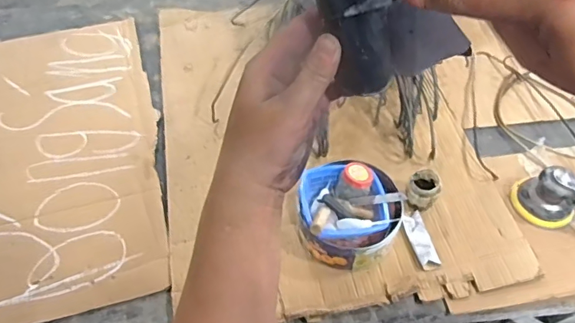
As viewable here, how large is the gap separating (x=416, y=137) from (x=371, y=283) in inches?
14.25

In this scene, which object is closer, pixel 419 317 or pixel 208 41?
pixel 419 317

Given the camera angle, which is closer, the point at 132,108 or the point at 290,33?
the point at 290,33

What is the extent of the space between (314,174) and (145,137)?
39.6 centimetres

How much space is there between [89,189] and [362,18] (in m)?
0.813

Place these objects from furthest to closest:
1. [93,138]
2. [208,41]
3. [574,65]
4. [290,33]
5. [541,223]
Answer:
[208,41]
[93,138]
[541,223]
[290,33]
[574,65]

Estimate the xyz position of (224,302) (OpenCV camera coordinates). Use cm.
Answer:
(-4.1, 9.1, 29.6)

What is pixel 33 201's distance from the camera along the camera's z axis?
0.901 m

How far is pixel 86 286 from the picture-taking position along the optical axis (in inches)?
32.04

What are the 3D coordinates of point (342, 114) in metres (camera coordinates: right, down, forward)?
(0.127, -0.110, 1.054)

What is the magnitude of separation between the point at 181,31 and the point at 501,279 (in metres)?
0.948

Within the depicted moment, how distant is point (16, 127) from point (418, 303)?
90.5 centimetres

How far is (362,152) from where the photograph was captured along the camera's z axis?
980 millimetres

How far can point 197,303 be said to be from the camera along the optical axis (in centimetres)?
29.9

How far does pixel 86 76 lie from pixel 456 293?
0.950m

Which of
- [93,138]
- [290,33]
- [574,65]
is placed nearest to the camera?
[574,65]

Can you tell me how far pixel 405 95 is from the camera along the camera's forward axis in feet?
3.179

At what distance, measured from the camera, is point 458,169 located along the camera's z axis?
0.942 m

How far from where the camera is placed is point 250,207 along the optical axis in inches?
11.57

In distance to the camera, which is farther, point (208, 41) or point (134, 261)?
point (208, 41)

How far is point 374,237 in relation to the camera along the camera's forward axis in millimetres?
838

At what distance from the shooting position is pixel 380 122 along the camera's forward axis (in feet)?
3.396

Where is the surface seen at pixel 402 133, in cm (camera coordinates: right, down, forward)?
(25.3, -6.1, 100.2)
